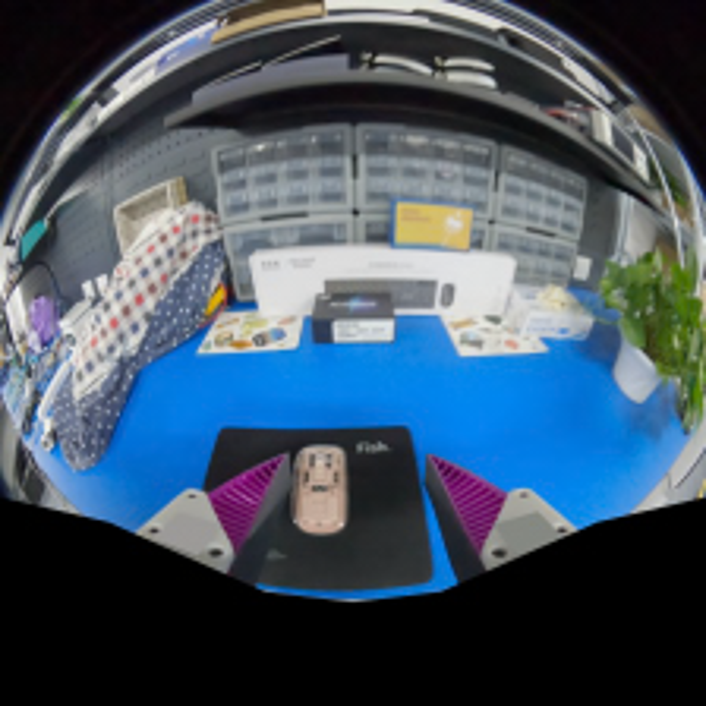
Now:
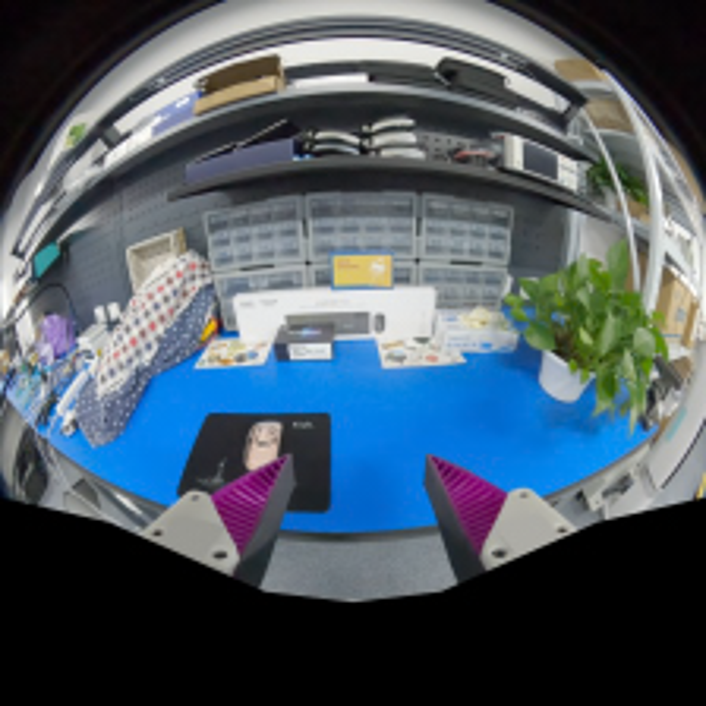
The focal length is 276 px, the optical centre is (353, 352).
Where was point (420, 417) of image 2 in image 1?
[522, 427]
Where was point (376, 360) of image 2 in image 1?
[449, 344]
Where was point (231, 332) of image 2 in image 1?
[246, 303]
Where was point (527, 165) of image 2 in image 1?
[615, 143]
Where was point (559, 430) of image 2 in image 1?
[637, 435]
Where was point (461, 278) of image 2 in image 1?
[534, 250]
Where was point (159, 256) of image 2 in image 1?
[153, 213]
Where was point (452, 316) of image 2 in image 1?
[530, 294]
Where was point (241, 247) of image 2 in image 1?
[262, 190]
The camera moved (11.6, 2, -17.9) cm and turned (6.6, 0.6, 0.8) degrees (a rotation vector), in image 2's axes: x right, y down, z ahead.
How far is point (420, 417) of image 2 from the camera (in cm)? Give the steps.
Match in image 1: (522, 427)
Lens distortion: too large to triangulate
Depth by eye ≈ 49.7 cm
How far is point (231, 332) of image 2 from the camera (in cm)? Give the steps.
Match in image 1: (246, 303)
Lens distortion: too large to triangulate
Depth by eye ≈ 81.1 cm
